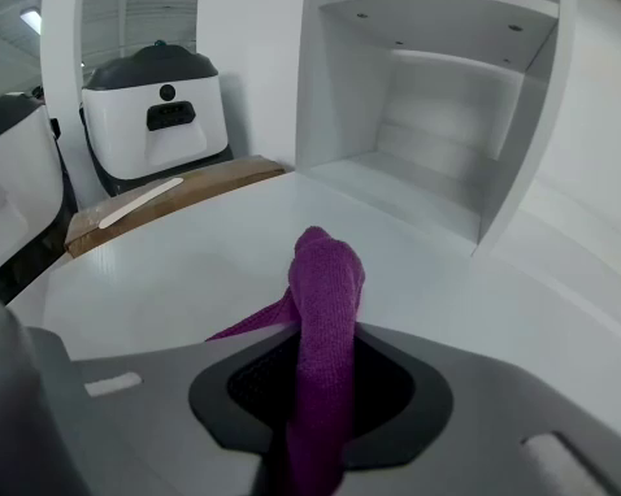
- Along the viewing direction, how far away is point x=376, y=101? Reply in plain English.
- Maybe 31.6 centimeters.
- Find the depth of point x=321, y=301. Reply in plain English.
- It's roughly 9.1 centimeters from the lens.
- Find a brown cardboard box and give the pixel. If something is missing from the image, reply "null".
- x=161, y=200
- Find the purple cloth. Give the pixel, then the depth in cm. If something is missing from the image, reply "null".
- x=322, y=329, 8.6 centimeters
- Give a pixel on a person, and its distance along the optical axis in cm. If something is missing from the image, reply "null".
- null
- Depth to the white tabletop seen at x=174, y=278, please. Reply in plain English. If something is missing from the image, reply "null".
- I'd say 14.7 centimeters.
